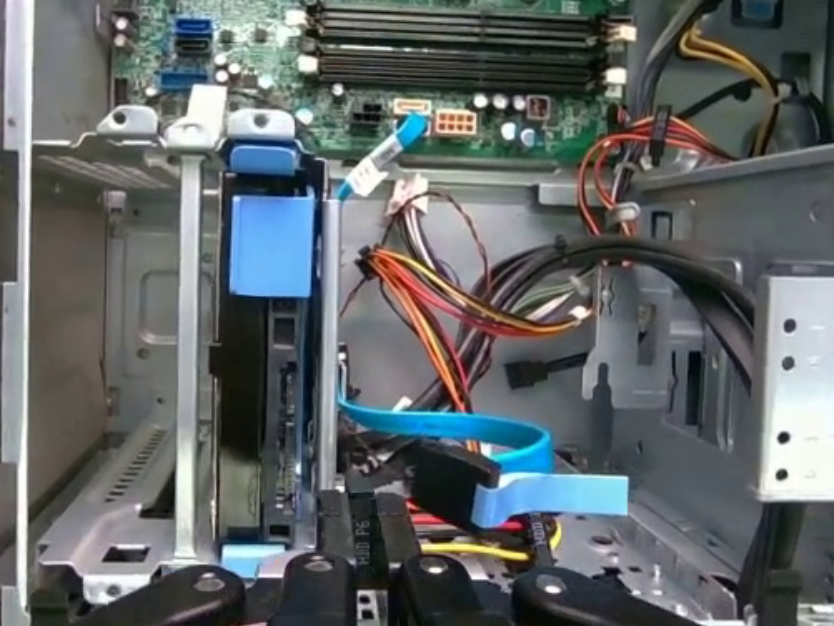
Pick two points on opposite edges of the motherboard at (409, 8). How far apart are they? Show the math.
True size ≈ 24.2 cm
Endpoints: (115, 4), (626, 12)
Size in pixels = √((626 − 115)² + (12 − 4)²) = 511 px
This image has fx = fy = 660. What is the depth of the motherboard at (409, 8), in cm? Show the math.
Distance = focal length × true size / size in pixels = 660 × 24.2 / 511 = 31.3 cm
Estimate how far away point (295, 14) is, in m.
0.293
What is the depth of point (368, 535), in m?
0.139
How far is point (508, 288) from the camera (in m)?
0.281
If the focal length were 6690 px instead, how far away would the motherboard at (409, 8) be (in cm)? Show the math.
Distance = focal length × true size / size in pixels = 6690 × 24.2 / 511 = 316.8 cm
